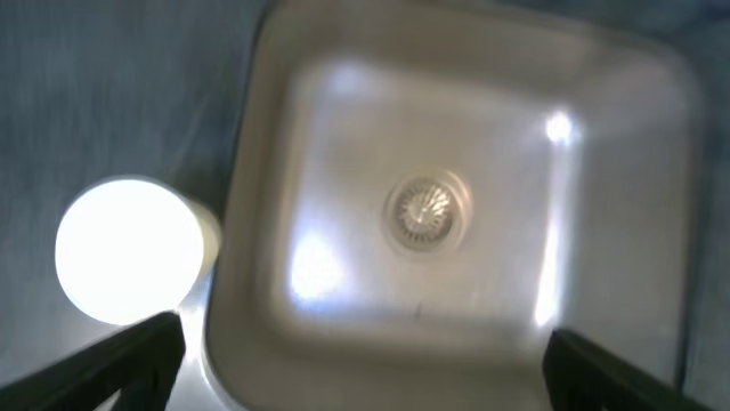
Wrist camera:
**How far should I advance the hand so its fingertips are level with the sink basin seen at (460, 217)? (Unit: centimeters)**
20.0

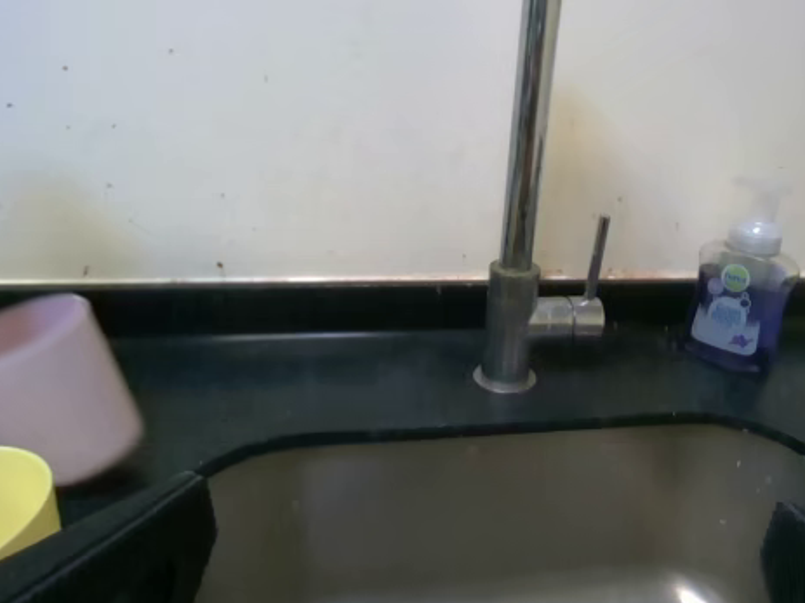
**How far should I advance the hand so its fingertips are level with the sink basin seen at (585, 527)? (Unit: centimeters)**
22.9

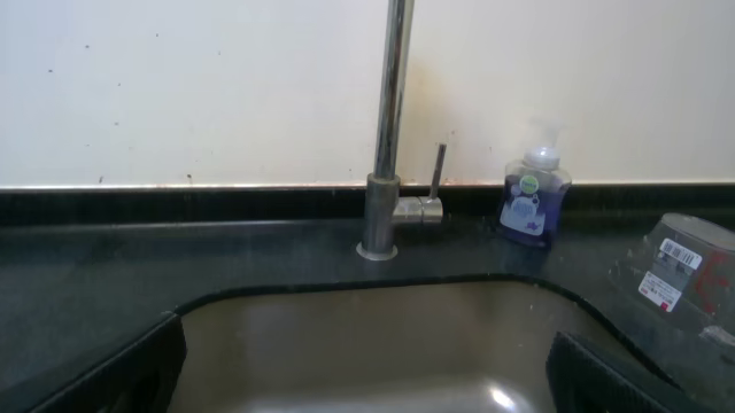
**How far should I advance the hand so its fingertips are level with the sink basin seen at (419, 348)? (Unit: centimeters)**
22.7

